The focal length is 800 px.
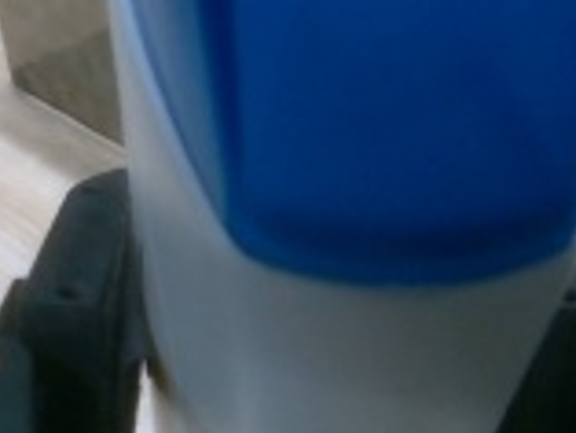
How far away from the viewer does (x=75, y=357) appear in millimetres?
72

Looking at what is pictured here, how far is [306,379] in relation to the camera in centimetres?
6.1

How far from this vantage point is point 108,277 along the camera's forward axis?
76 mm

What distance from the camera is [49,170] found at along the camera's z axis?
0.283 metres

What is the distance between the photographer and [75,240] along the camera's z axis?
0.272 feet

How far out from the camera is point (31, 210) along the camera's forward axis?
0.880ft

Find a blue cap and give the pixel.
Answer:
(368, 104)

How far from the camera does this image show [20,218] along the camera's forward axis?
265mm

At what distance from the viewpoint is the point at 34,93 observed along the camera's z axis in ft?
1.009
